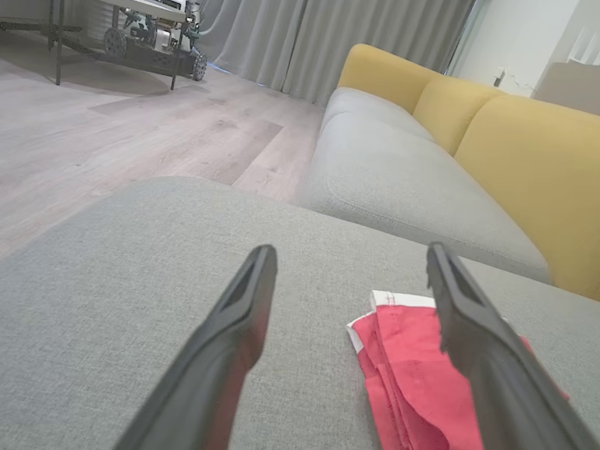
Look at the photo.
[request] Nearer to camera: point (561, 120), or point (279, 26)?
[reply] point (561, 120)
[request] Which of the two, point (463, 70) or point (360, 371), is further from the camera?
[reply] point (463, 70)
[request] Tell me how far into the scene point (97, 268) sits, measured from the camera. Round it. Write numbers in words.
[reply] thirty-four centimetres
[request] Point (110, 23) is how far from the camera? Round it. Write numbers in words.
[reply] two hundred sixty-three centimetres
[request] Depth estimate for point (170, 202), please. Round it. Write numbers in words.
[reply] forty-seven centimetres
